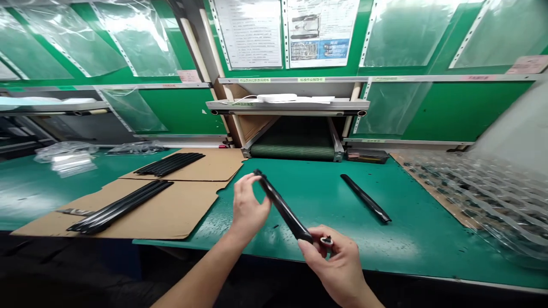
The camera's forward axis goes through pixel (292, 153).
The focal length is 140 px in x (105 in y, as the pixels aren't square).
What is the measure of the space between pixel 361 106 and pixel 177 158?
96.1 centimetres

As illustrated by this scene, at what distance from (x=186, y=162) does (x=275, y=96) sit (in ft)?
2.083

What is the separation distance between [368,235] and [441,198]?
0.332 m

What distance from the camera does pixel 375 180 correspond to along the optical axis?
546mm

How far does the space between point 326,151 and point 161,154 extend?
1.045m

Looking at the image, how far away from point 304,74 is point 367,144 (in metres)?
0.543

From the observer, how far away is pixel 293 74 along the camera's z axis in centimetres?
54.9

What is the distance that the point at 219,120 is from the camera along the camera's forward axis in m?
0.763

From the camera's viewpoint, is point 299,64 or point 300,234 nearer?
point 300,234

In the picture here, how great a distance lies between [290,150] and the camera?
26.01 inches

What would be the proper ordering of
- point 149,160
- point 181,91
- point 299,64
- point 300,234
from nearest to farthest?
point 300,234, point 299,64, point 181,91, point 149,160

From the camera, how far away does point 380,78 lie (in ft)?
1.717

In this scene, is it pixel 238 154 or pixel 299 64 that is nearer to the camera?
pixel 299 64

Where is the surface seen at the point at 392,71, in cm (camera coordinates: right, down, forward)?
(37.2, -40.8, 50.9)

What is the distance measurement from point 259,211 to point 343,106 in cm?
50.1

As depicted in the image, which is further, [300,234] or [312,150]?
[312,150]

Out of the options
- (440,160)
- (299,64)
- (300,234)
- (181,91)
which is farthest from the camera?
(181,91)

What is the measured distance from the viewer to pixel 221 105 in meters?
0.538

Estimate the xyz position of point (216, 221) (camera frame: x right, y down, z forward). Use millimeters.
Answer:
(-220, 259, 389)

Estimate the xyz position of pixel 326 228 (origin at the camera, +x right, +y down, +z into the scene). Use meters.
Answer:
(0.052, 0.153, 0.208)

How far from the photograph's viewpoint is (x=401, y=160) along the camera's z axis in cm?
65.2

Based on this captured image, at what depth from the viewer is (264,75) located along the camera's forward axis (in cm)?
56.2

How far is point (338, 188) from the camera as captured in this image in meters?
0.504
